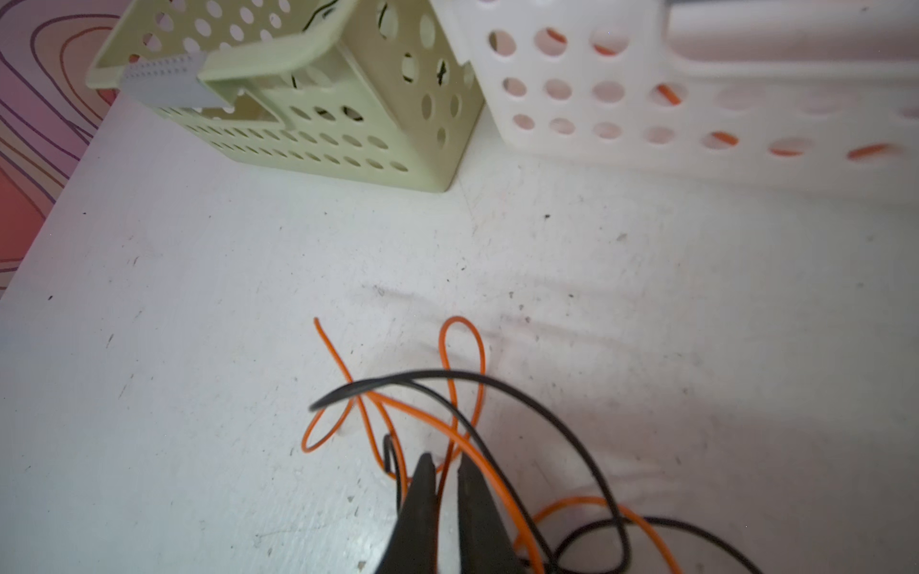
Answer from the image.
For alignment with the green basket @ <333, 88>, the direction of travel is left.
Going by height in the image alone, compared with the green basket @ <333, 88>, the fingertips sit lower.
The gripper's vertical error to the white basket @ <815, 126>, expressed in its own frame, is 8.5 cm up.
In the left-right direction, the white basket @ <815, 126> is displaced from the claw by 8.8 cm to the right.
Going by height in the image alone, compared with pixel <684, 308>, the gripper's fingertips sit lower.
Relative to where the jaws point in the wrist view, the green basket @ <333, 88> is 9.4 cm up.
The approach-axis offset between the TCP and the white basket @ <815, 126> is 2.0 cm.
